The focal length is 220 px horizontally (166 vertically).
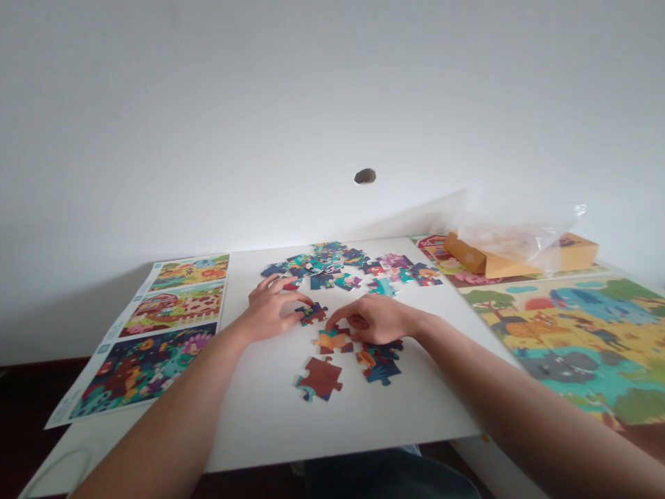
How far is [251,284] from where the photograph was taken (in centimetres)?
43.6

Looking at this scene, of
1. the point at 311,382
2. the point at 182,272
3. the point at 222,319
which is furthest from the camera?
the point at 182,272

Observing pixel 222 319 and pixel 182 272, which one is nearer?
pixel 222 319

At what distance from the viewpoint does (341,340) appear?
32.4cm

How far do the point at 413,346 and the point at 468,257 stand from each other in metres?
0.26

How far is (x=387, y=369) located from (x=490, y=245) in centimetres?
32.3

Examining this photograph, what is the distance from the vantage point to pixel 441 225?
54.1 cm

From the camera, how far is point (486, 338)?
1.040 feet

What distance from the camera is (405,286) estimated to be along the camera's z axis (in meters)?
0.41

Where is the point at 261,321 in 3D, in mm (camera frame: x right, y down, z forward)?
(-100, 133, 302)

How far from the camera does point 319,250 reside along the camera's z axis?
0.53 metres

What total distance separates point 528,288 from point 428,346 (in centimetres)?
27.7

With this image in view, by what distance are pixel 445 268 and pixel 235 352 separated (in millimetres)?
416

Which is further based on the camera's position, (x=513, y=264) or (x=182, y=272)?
(x=182, y=272)

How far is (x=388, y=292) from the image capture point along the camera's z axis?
40.3 centimetres

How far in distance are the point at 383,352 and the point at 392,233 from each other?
0.36 meters

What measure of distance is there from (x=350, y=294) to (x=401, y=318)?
0.434 feet

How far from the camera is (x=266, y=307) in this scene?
313 millimetres

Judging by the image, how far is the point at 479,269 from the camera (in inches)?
16.37

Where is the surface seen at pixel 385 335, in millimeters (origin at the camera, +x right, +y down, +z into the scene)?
(66, 142, 276)

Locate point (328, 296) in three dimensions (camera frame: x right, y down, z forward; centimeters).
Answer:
(-0.8, 11.4, 39.8)

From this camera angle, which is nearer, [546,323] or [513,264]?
[546,323]

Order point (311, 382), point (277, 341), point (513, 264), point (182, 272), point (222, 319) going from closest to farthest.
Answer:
point (311, 382) → point (277, 341) → point (222, 319) → point (513, 264) → point (182, 272)
